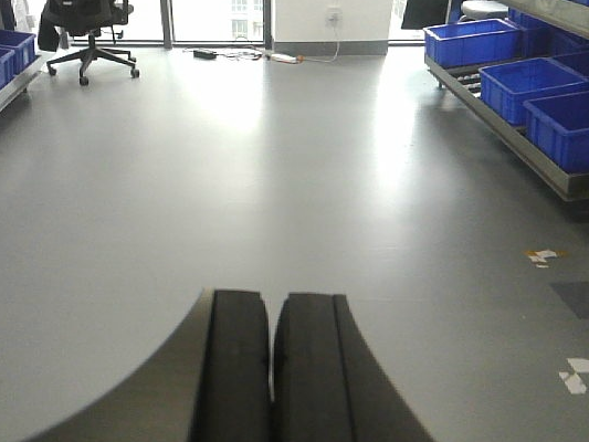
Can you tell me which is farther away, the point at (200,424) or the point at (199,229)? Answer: point at (199,229)
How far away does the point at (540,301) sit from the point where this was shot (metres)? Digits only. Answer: 1.66
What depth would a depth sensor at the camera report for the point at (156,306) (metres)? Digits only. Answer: 1.59
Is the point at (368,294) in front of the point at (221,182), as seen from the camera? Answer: Yes.
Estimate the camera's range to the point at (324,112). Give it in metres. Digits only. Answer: 3.05
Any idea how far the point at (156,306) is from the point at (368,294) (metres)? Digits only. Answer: 0.63
